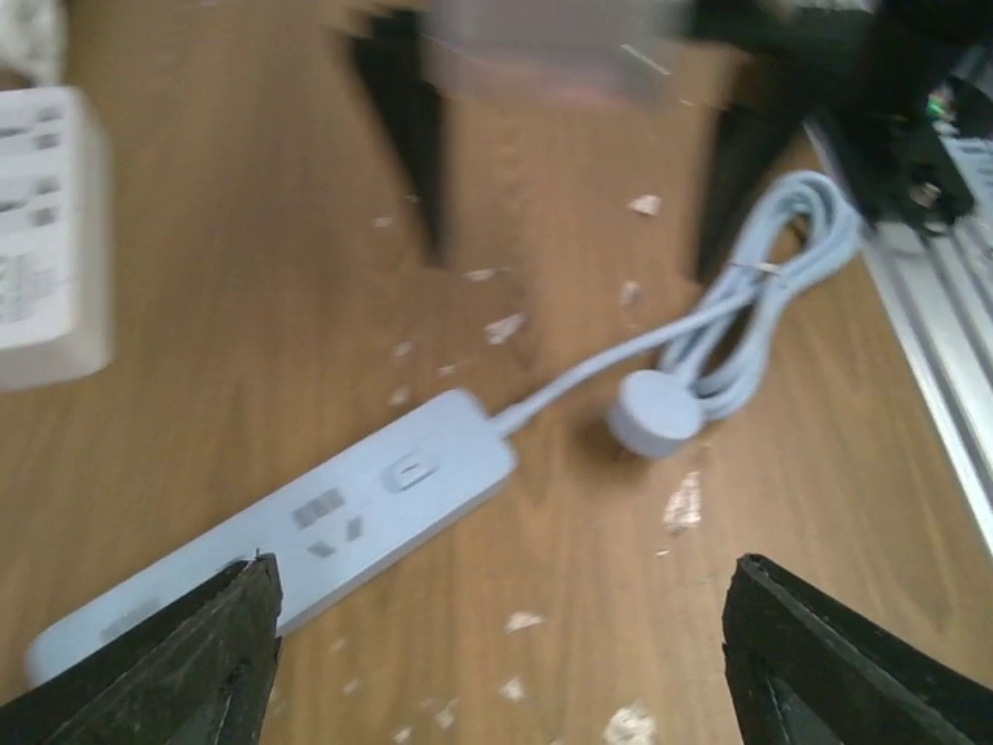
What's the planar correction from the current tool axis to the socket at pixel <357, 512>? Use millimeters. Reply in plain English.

To line the gripper up with the socket at pixel <357, 512> in its own frame, it should move 51 mm to the left and 70 mm down.

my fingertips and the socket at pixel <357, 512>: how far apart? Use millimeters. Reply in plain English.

Straight-line range from the fingertips to the socket at pixel <357, 512>: 141 mm.

